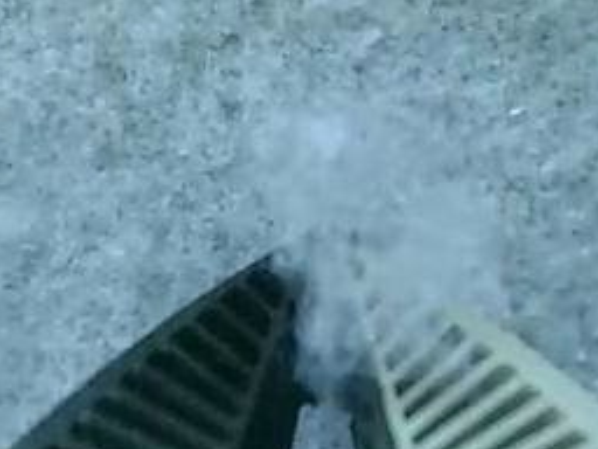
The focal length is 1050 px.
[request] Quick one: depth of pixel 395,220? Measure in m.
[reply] 0.121 metres
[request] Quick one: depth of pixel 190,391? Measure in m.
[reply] 0.106 metres
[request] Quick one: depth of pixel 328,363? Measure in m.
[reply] 0.115 metres
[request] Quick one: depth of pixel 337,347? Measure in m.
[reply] 0.115 metres
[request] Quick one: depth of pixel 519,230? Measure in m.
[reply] 0.128 metres
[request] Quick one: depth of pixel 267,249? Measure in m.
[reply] 0.135 metres
